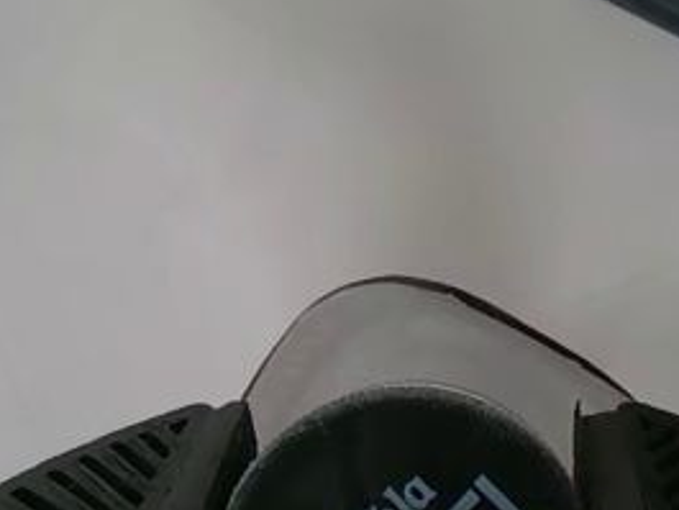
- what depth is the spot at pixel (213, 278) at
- About 31.9 cm
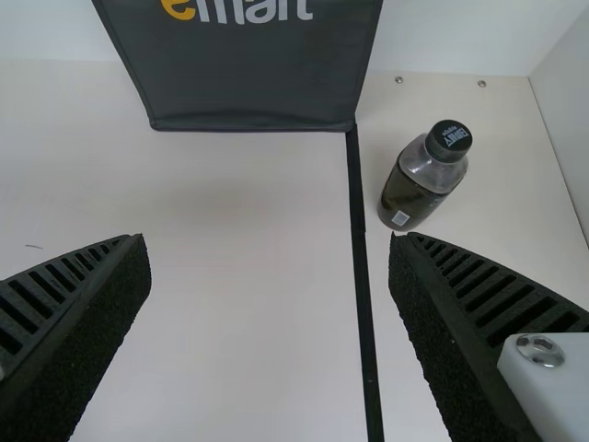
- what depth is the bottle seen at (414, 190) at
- About 37.9 cm
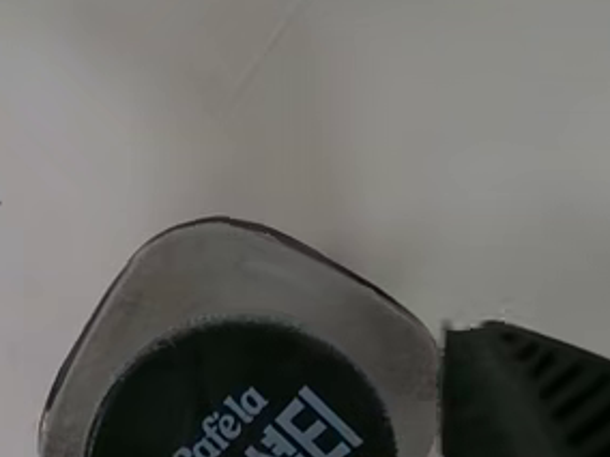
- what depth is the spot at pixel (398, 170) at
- About 27.4 cm
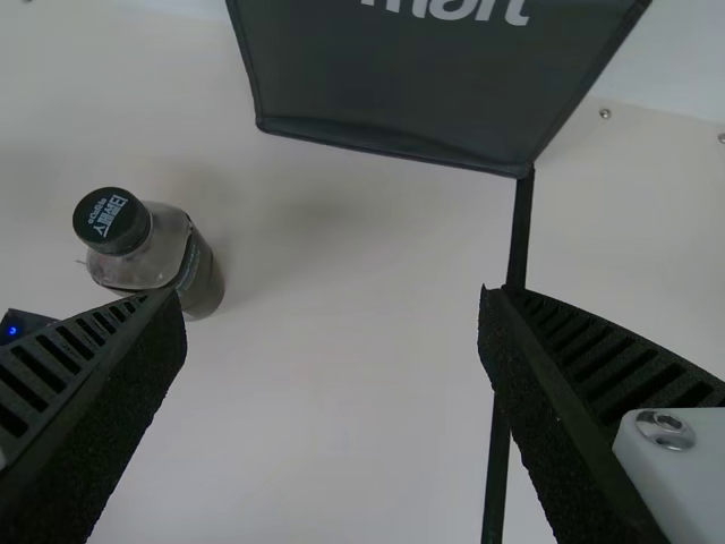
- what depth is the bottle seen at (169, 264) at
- About 30.1 cm
